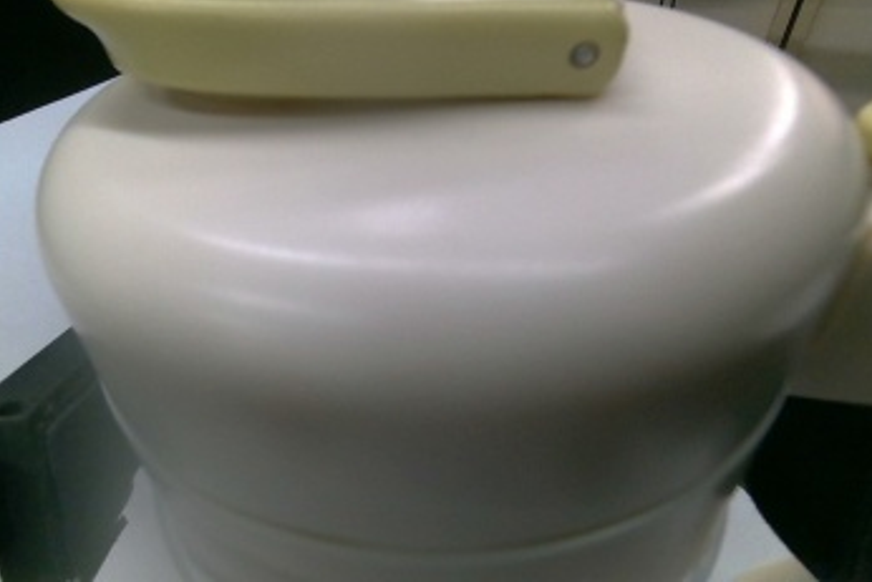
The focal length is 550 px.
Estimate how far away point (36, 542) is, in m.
0.063
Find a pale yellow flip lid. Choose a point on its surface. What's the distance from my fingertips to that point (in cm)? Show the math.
Where the fingertips would meet: pixel (412, 311), depth: about 11.2 cm
Pale yellow flip lid: pixel (245, 36), depth: about 5.2 cm
Forward = object depth - fingertip depth = 5.2 - 11.2 = -6.0 cm
Right of the fingertips: about -2.1 cm
Down from the fingertips: about -3.0 cm
Total distance = sqrt(forward^2 + right^2 + down^2) = sqrt((-6.0)^2 + (-2.1)^2 + (-3.0)^2) = 7.0 cm
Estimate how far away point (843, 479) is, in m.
0.067
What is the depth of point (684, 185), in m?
0.047
